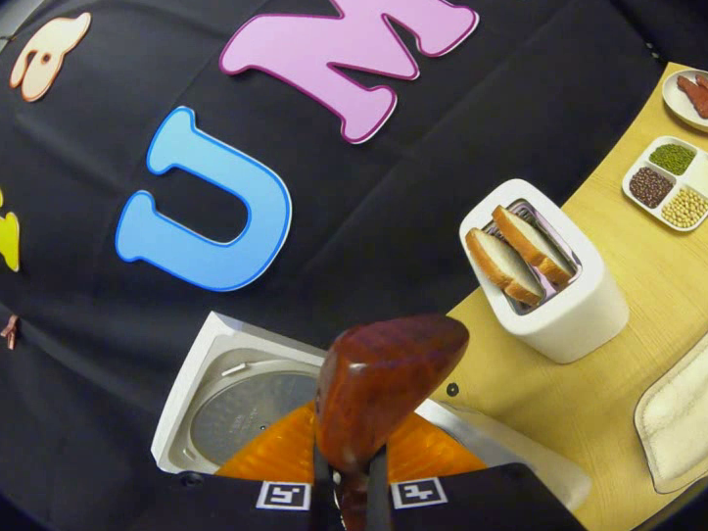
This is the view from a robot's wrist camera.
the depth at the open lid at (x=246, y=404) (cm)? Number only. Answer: 26.9
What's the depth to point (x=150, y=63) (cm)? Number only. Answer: 32.4
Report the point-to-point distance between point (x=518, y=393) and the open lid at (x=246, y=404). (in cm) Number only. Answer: 36.0
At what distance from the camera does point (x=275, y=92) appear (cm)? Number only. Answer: 39.5
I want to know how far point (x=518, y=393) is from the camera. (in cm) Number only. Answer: 37.6
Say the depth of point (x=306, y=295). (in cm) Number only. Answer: 58.8
